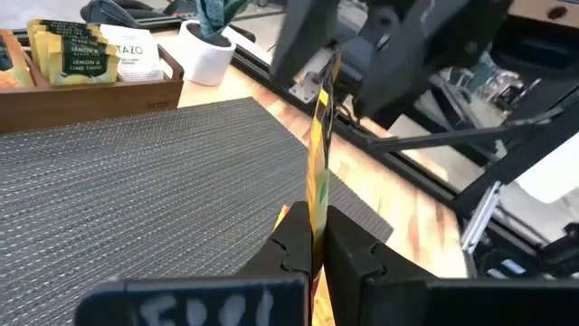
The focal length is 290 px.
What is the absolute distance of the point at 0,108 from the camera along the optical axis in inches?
10.94

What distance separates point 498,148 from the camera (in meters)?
0.822

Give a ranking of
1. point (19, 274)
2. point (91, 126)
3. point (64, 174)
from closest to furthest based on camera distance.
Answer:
point (19, 274) → point (64, 174) → point (91, 126)

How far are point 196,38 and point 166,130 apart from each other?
176mm

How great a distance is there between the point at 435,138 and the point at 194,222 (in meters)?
0.470

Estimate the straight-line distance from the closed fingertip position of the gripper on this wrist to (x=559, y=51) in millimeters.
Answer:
134

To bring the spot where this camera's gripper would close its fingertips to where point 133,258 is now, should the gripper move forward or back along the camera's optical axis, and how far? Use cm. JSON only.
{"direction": "forward", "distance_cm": 15.7}

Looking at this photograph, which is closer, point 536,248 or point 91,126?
point 91,126

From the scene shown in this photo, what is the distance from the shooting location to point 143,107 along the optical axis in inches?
15.64

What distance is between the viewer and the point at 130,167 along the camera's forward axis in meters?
0.334

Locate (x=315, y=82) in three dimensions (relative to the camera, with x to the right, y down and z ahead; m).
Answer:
(0.055, -0.198, 0.700)

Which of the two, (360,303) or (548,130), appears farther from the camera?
(548,130)

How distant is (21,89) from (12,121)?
36 mm

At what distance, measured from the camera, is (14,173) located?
0.888 ft

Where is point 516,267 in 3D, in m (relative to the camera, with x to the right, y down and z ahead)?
(0.478, 0.217, 0.618)

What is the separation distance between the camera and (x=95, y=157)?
322mm

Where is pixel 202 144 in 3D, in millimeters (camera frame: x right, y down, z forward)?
(-128, -30, 416)

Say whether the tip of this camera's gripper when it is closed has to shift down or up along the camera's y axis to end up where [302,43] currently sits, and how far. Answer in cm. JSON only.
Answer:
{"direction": "up", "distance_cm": 7.6}

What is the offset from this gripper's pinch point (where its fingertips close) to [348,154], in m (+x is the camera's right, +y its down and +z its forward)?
(0.104, -0.042, 0.481)

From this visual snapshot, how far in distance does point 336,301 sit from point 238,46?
0.698 metres

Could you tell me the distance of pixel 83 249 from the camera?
0.253 metres

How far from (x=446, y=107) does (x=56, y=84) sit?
95.3cm

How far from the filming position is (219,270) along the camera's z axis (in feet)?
0.974

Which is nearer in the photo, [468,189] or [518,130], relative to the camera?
[518,130]

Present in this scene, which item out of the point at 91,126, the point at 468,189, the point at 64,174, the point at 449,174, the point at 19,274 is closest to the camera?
the point at 19,274

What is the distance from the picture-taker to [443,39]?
0.405ft

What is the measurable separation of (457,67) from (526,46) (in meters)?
0.033
